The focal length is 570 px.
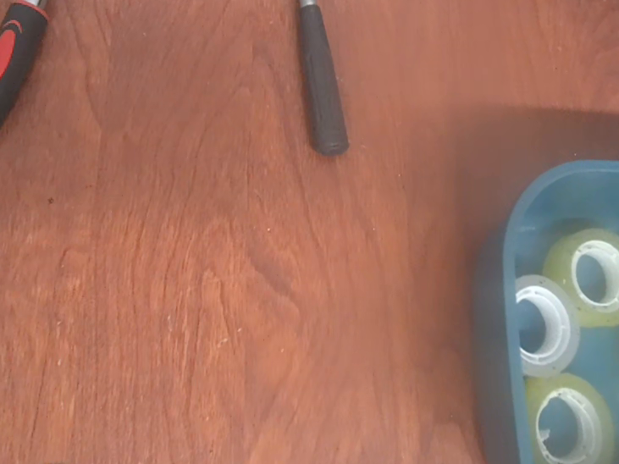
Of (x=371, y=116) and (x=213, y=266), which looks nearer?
(x=213, y=266)

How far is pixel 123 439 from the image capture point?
0.909ft

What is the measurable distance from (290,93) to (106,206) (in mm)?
110

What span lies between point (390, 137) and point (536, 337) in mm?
127

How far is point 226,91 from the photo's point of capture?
12.26 inches

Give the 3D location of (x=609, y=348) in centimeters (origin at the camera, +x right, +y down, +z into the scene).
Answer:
(16.6, 5.9, 31.1)

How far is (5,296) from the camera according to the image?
28.2 centimetres

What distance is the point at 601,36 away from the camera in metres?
0.35

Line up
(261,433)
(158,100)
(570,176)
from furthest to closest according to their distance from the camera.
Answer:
(158,100) > (261,433) > (570,176)

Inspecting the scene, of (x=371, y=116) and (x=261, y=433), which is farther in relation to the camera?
(x=371, y=116)

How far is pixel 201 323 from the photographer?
29.0cm

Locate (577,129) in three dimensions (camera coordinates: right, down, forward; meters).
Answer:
(0.166, -0.059, 0.335)

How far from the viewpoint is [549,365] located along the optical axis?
0.29 metres

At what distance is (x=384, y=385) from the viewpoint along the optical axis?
295 mm

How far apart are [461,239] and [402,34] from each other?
12.0 cm

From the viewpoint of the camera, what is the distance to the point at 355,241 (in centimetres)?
30.6

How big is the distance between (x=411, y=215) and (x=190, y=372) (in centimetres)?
13.5

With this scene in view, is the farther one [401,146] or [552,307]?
[401,146]

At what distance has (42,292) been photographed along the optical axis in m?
0.28

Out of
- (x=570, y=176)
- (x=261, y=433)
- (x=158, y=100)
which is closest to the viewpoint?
(x=570, y=176)

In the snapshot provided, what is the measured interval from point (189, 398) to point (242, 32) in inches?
7.17

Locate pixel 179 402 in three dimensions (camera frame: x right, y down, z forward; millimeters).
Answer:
(-59, 72, 282)

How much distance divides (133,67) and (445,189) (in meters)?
0.18
